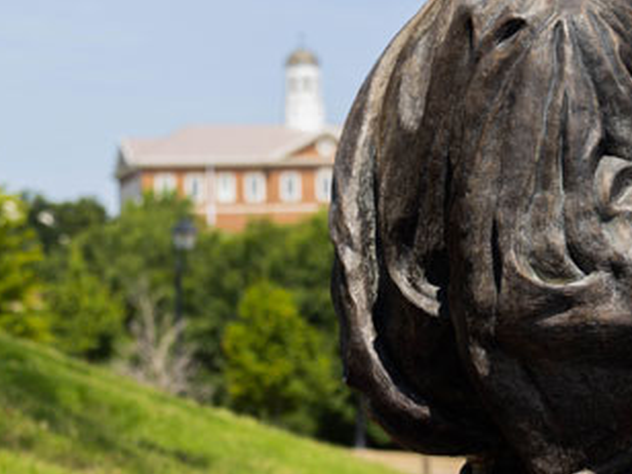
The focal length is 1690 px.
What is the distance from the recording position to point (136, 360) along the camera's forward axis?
42845 millimetres

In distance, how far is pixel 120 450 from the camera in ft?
41.5

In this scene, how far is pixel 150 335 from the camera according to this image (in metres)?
37.7

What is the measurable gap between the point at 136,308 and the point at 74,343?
441 inches

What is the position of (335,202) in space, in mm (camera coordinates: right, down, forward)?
(29, -53, 2546)

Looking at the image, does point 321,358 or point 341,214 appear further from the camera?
point 321,358

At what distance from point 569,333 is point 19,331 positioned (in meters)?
32.2

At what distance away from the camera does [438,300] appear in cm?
240

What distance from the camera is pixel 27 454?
11.2 metres

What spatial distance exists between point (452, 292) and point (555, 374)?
18cm

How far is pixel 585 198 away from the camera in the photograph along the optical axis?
7.14 ft

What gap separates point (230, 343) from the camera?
170 ft

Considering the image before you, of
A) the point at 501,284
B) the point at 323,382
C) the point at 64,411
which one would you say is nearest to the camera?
the point at 501,284

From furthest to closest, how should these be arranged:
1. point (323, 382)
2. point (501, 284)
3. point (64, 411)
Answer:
point (323, 382) > point (64, 411) > point (501, 284)

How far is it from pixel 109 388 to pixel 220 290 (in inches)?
1761

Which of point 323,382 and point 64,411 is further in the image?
point 323,382

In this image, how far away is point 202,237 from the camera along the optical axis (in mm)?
65622

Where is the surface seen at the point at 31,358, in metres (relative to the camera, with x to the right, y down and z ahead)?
(-2.87, 1.22, 17.13)

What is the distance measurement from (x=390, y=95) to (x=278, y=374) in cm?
4863

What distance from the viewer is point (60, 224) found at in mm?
75123

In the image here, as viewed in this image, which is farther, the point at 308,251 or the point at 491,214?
the point at 308,251

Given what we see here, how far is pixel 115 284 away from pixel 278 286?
9299mm

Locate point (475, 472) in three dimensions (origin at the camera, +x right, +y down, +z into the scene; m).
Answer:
(0.24, 0.35, 2.56)
